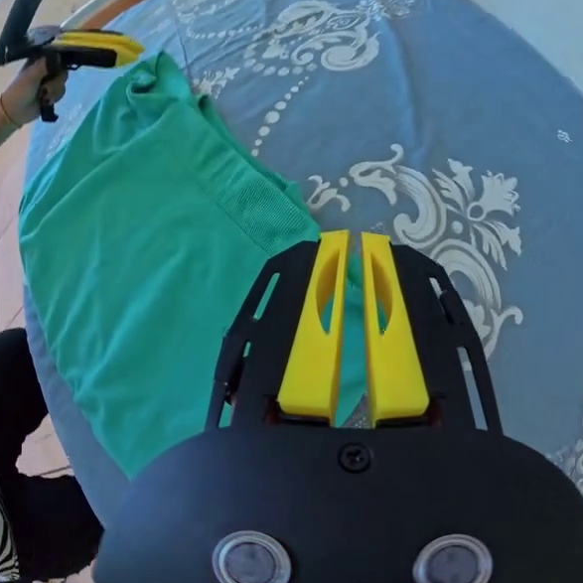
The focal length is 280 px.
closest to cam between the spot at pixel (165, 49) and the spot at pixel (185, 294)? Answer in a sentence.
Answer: Of the two, the spot at pixel (165, 49) and the spot at pixel (185, 294), the one nearest the camera is the spot at pixel (185, 294).
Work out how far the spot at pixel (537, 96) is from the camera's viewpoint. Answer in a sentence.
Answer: The distance from the camera to the spot at pixel (537, 96) is 0.242 m.
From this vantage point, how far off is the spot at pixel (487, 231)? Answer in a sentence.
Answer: From the lens, the spot at pixel (487, 231) is about 0.256 m away.
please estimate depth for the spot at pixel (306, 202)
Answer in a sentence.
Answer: The spot at pixel (306, 202) has a depth from the camera of 0.310 m.
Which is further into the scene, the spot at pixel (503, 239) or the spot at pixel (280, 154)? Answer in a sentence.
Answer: Of the spot at pixel (503, 239) and the spot at pixel (280, 154), the one sitting further away is the spot at pixel (280, 154).
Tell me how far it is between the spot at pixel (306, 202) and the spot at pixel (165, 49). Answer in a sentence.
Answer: The spot at pixel (306, 202) and the spot at pixel (165, 49) are 0.506 m apart.
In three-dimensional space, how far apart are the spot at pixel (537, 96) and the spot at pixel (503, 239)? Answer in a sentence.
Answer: The real-world distance between the spot at pixel (537, 96) and the spot at pixel (503, 239) is approximately 0.279 m.
